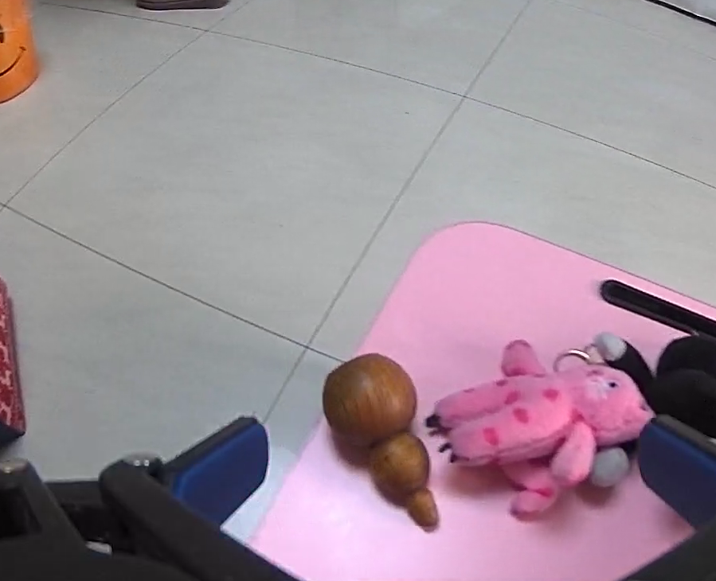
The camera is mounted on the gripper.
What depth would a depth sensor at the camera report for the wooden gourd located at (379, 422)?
35.1cm
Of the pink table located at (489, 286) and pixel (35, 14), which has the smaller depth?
the pink table located at (489, 286)
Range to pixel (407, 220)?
87.1cm
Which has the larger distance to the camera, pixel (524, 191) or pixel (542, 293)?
pixel (524, 191)
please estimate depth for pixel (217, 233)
85.3cm
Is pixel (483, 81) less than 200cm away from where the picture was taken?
yes
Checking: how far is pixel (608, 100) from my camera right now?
110.1cm
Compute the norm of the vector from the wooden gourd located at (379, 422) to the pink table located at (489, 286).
16.1cm
